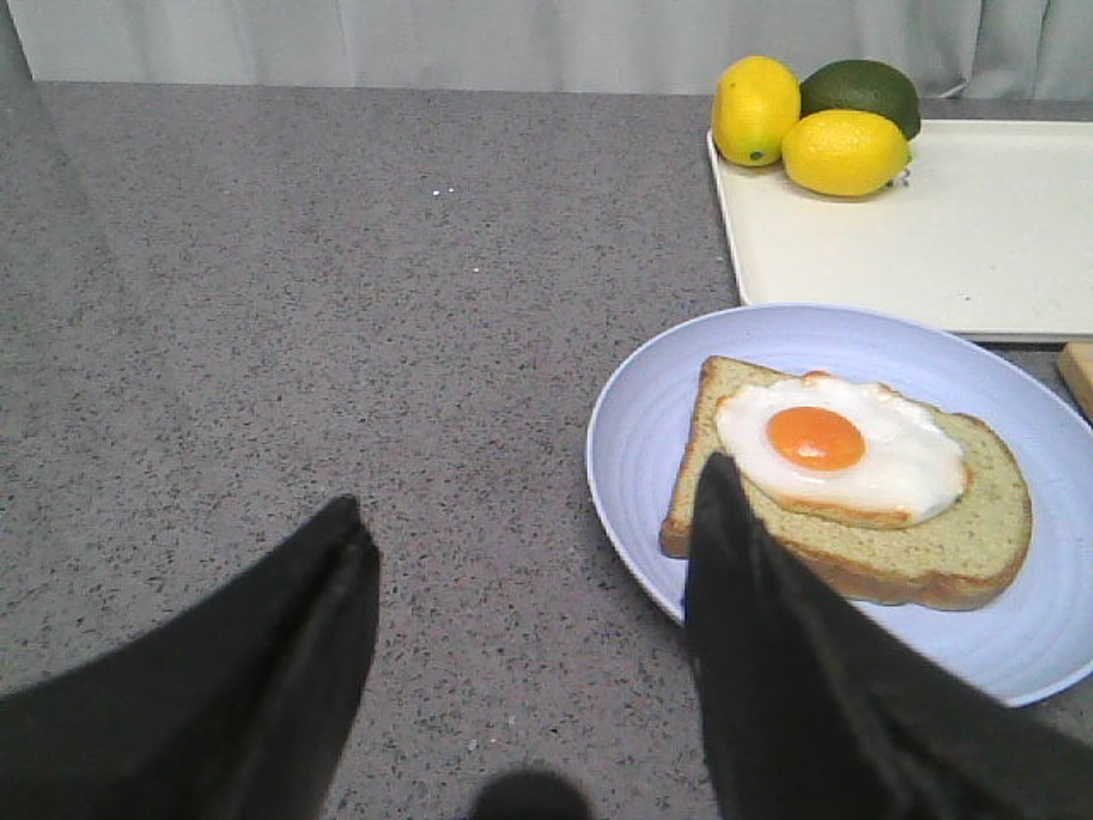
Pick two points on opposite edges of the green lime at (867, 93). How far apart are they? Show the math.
Real span ≈ 7.6 cm
Opposite edges: (805, 80), (917, 105)
Span in the image = sqrt((917 - 805)^2 + (105 - 80)^2) = 115 px
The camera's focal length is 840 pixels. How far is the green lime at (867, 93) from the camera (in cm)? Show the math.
Distance = focal length * real span / span in the image = 840 * 7.6 / 115 = 55.5 cm
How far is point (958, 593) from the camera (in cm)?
32.0
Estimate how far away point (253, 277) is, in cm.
51.3
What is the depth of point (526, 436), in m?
0.41
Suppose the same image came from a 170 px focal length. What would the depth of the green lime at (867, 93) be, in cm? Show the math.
Distance = focal length * real span / span in the image = 170 * 7.6 / 115 = 11.2 cm
